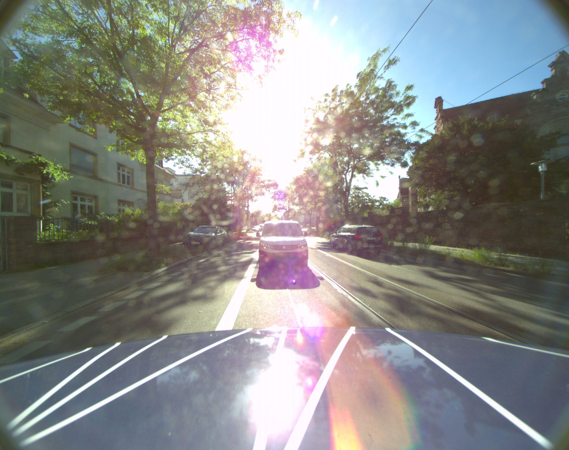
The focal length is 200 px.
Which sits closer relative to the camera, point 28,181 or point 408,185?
point 28,181

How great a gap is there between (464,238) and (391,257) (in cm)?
443

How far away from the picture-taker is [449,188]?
17177mm

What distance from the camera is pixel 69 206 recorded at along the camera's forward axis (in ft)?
42.8

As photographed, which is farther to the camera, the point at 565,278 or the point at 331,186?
the point at 331,186

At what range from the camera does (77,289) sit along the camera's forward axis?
533 cm

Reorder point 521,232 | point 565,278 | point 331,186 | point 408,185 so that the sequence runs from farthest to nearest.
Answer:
1. point 331,186
2. point 408,185
3. point 521,232
4. point 565,278

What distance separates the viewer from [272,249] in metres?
6.60

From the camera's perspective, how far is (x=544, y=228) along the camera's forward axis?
7729 mm

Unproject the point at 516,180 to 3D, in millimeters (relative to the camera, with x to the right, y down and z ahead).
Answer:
(15122, -3076, 13074)

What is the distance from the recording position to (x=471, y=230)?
10.6 metres

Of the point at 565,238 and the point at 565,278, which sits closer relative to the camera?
the point at 565,278

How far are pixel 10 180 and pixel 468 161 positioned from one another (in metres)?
25.4

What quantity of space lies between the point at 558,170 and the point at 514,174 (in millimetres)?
1895

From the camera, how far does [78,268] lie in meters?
7.66

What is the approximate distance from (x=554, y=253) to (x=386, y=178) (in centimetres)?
1451

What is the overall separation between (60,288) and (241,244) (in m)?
12.9

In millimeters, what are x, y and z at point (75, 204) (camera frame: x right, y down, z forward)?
(-14340, -1562, 13641)

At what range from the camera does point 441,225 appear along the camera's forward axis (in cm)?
1234

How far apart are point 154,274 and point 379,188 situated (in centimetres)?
2034

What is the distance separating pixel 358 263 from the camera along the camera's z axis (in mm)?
8726

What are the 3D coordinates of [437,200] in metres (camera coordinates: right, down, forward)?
(16.10, -2.83, 21.18)

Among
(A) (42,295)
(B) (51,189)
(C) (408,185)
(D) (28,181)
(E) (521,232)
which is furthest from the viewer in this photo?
(C) (408,185)
